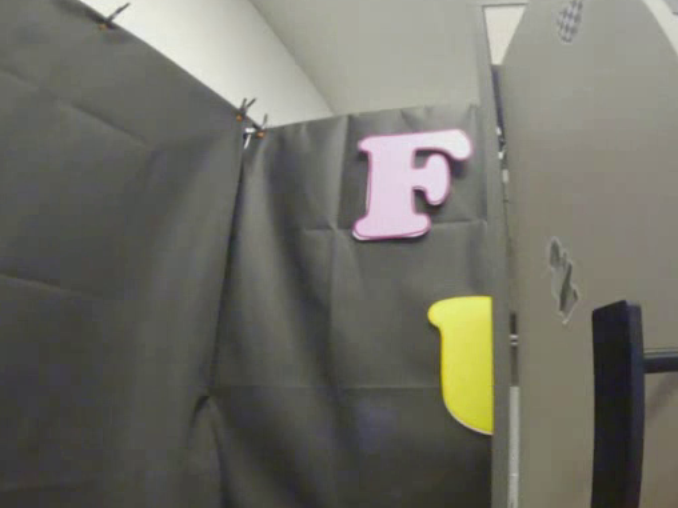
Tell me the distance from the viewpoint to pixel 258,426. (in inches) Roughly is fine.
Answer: It's about 10 in away.
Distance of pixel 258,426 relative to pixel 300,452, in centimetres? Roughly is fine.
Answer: About 3 cm.
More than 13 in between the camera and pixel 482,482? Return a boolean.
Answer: False
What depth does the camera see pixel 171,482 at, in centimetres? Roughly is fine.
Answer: I'd say 21 cm.
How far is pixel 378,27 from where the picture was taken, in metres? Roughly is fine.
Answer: Looks like 0.45 m.
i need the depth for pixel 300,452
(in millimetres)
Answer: About 242 mm.
